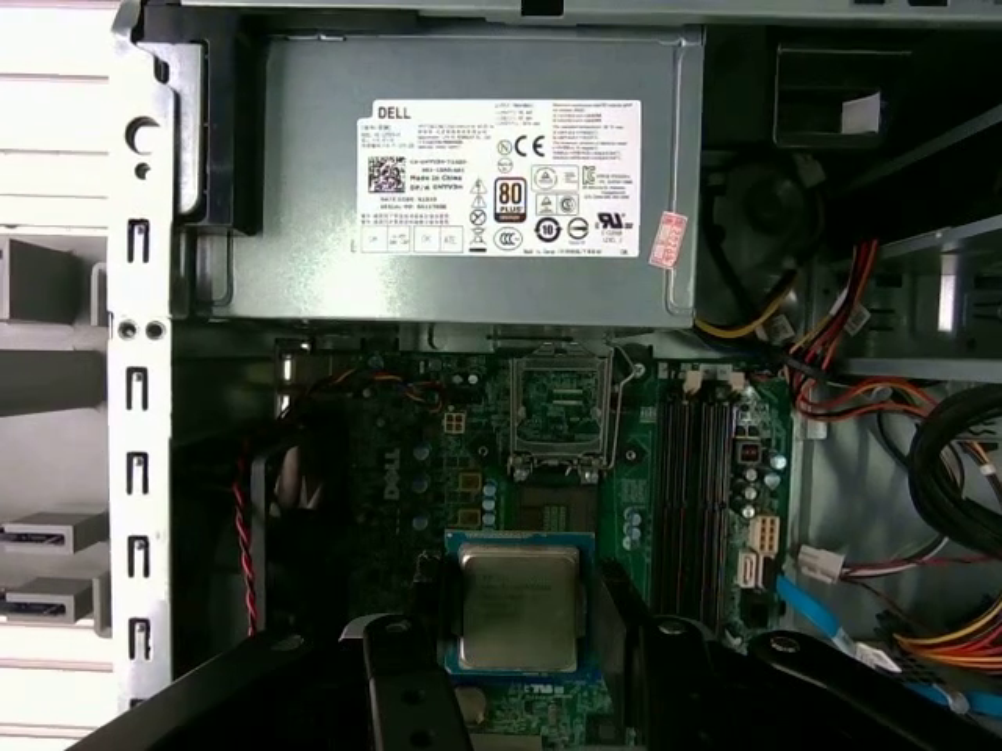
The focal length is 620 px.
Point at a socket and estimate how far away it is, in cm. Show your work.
Position in the image: (559, 402)
Endpoints: (560, 355), (560, 457)
Apparent span = 457 - 355 = 102 px
Physical span ~ 5.1 cm
Distance from the camera = focal length * physical span / apparent span = 620 * 5.1 / 102 = 31.0 cm
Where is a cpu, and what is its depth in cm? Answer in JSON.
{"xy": [517, 607], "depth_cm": 16.0}
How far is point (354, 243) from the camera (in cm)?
17.1
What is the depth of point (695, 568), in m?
0.313
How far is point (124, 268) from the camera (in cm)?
15.7
